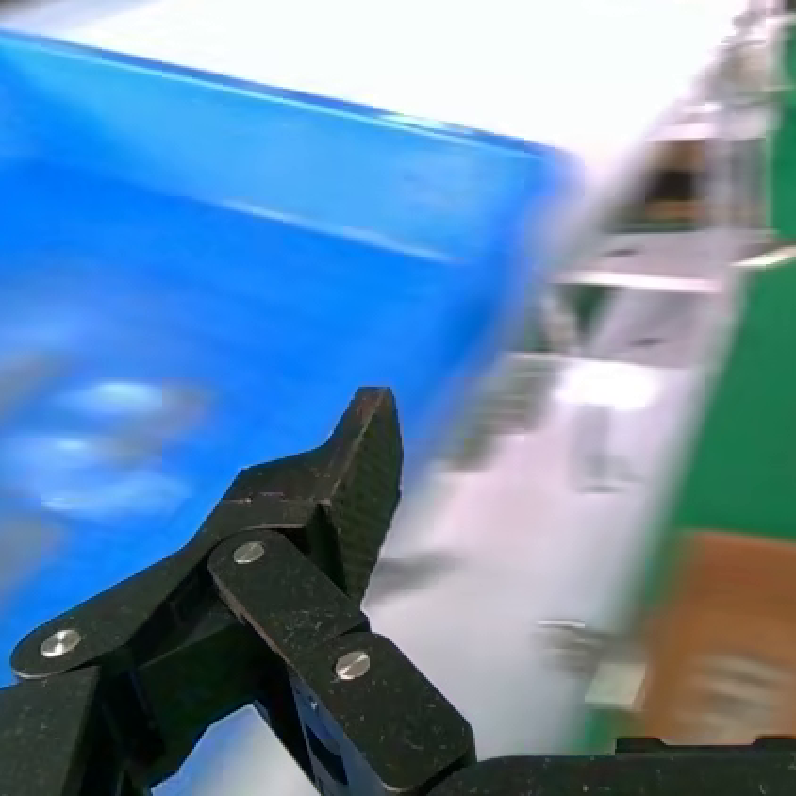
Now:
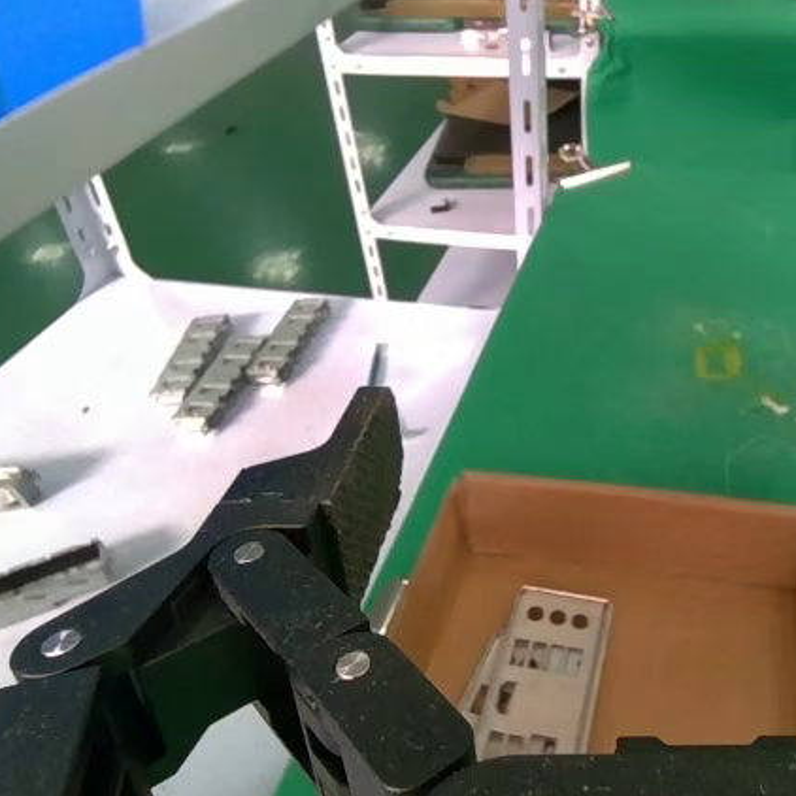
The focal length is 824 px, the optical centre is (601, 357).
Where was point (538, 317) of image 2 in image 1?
[736, 394]
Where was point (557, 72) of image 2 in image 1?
[742, 133]
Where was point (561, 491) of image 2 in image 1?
[765, 551]
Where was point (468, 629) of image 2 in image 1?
[694, 650]
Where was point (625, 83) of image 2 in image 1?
out of view
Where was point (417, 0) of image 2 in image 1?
hidden
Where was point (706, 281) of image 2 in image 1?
out of view
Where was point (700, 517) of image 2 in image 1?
out of view
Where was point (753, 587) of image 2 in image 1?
out of view
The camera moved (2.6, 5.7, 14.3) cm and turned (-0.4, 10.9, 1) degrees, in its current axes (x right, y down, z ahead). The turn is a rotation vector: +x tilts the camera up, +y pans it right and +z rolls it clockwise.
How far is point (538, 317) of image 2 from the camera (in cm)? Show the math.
Match in image 1: (736, 394)
Lens distortion: small
With the camera's turn undone = (736, 394) rotated by (0.4, -10.9, -1) degrees = (579, 387)
Shift in y = 387 - 317 = 70 px
Pixels from centre = 387 - 357 = 30 px
Depth = (focal length * move down - pixels from centre * move ahead) / shift = (824 * 5.7 - 30 * 14.3) / 70 = (4696.8 - 429) / 70 = 4267.8 / 70 = 61.0 cm
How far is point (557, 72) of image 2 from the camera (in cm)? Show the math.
Match in image 1: (742, 133)
Lens distortion: small
With the camera's turn undone = (742, 133) rotated by (0.4, -10.9, -1) degrees = (580, 129)
Shift in y = 129 - 72 = 57 px
Pixels from centre = 129 - 357 = -228 px
Depth = (focal length * move down - pixels from centre * move ahead) / shift = (824 * 5.7 - (-228) * 14.3) / 57 = (4696.8 - (-3260.4)) / 57 = 7957.2 / 57 = 139.6 cm
